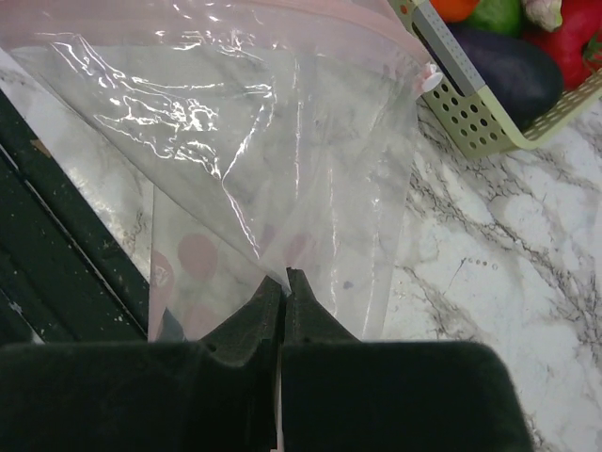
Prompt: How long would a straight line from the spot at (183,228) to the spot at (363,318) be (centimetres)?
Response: approximately 18.2 cm

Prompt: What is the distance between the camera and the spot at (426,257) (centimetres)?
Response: approximately 36.0 cm

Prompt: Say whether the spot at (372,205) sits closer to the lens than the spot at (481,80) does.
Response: nope

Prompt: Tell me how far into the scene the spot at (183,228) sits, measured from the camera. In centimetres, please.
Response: approximately 32.5 cm

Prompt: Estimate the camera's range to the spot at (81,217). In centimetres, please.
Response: approximately 31.5 cm

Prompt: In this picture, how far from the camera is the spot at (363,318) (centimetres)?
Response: approximately 34.1 cm

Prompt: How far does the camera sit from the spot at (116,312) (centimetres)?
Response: approximately 31.2 cm

